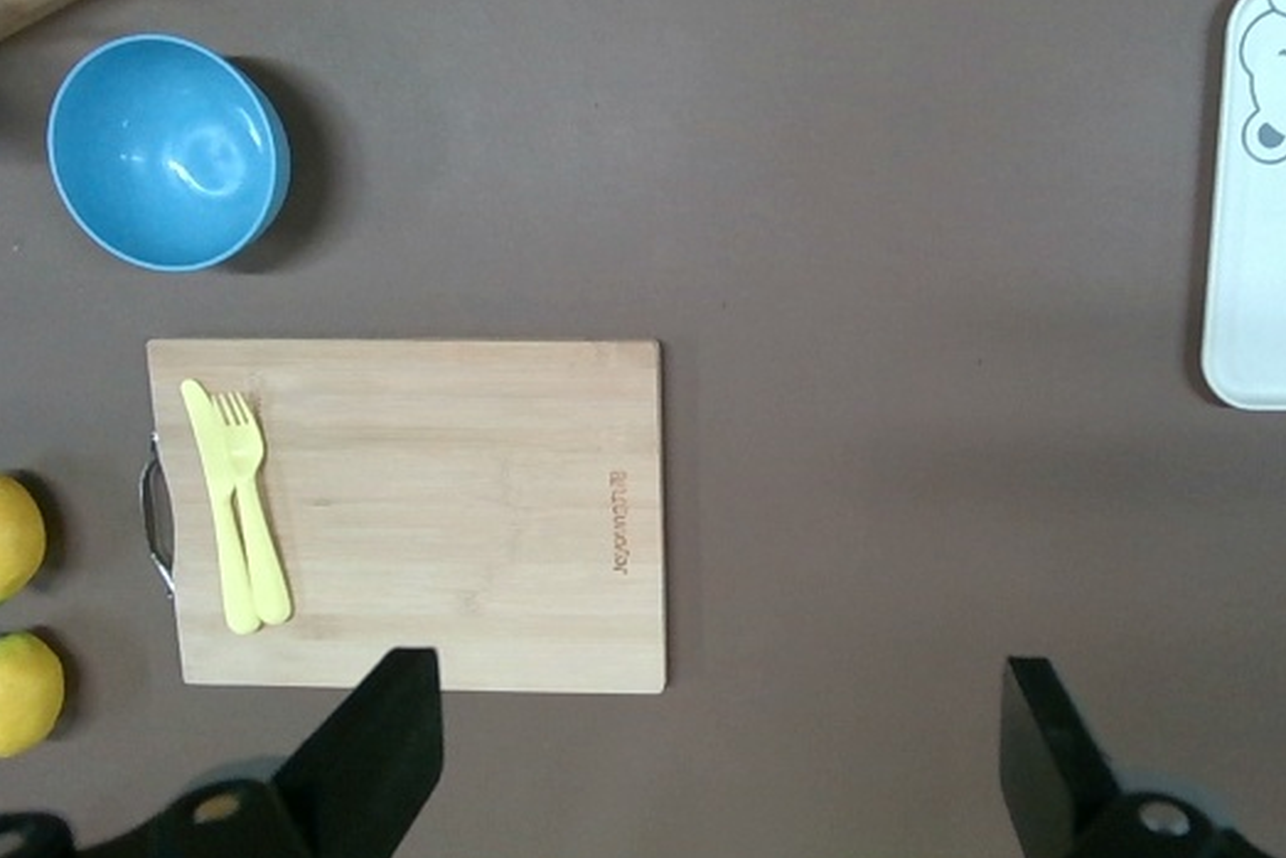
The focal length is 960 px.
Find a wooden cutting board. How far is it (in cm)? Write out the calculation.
Location: (461, 492)
Opposite edges: (175, 516), (660, 516)
Apparent size = 660 − 175 = 485 px
Physical size ≈ 32.1 cm
Depth = focal length × physical size ÷ apparent size = 960 × 32.1 ÷ 485 = 63.5 cm
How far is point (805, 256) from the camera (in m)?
0.606
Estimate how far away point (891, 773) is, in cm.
65.7
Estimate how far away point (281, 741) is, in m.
0.662
